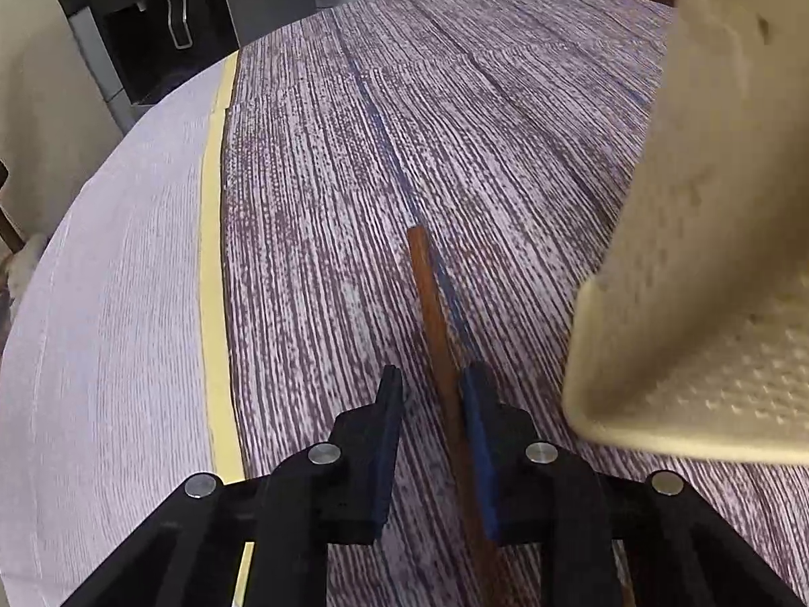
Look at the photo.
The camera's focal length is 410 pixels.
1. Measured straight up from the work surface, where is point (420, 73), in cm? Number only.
0.0
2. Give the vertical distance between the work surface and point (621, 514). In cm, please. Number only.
5.1
